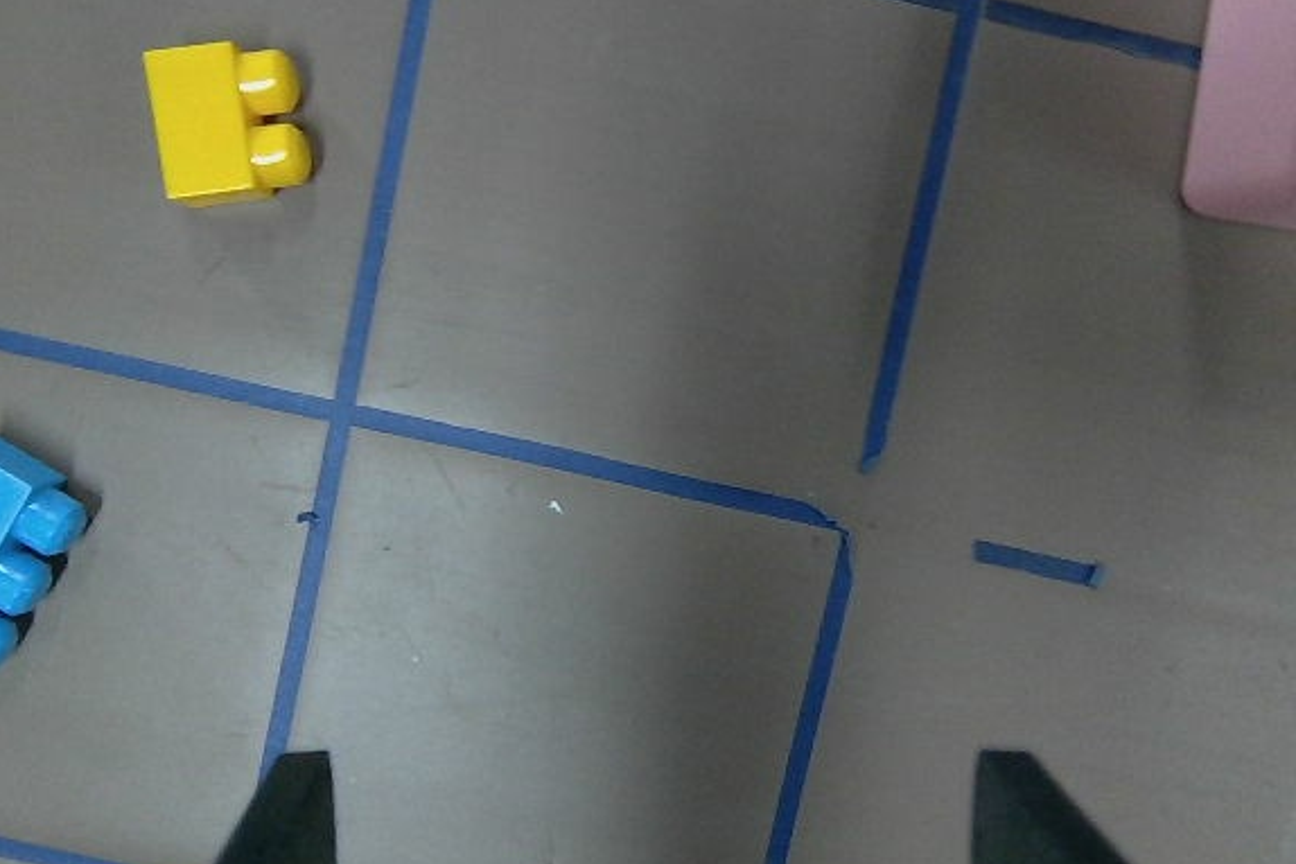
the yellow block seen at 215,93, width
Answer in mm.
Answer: ~57 millimeters
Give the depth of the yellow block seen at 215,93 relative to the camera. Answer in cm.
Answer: ~44.0 centimeters
